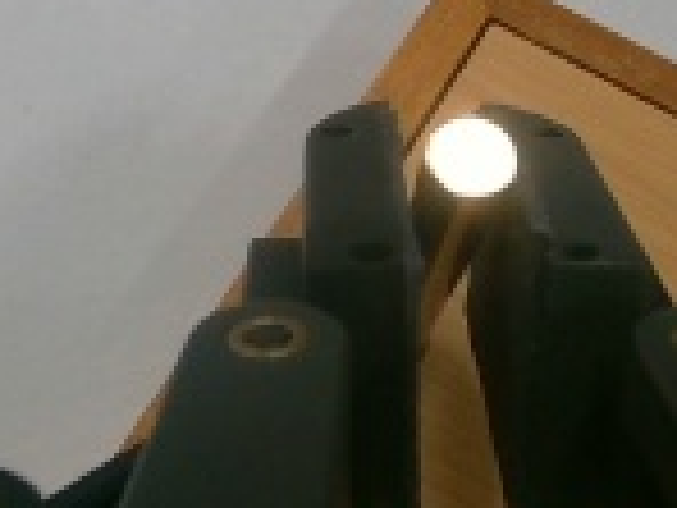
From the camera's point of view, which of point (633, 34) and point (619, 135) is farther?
point (633, 34)

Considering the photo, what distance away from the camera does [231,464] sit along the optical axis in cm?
6.2

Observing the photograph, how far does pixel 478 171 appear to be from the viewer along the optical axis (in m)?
0.091

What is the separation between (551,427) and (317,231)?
0.024 meters

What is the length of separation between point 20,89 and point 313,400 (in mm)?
91

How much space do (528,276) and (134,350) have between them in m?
0.066

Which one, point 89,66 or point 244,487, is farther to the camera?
point 89,66

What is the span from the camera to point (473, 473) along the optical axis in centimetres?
10.7

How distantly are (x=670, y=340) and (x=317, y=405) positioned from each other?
0.026 meters

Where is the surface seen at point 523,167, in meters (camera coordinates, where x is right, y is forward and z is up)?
(0.017, 0.091, 0.008)

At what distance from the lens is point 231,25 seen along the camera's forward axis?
6.09 inches

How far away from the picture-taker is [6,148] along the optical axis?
0.446 feet

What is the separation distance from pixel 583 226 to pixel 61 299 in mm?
75

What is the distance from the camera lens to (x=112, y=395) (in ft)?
0.413

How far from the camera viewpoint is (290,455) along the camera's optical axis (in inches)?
2.44

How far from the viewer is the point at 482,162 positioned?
9.2 cm

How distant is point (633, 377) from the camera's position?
0.229 ft

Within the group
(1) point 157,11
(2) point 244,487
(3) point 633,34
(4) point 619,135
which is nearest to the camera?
(2) point 244,487

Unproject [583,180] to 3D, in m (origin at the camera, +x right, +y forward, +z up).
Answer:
(0.022, 0.088, 0.007)

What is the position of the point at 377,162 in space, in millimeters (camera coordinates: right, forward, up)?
(4, 93, 9)

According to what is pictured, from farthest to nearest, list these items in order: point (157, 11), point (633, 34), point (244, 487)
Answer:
point (633, 34)
point (157, 11)
point (244, 487)

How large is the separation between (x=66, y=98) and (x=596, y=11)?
3.77 inches
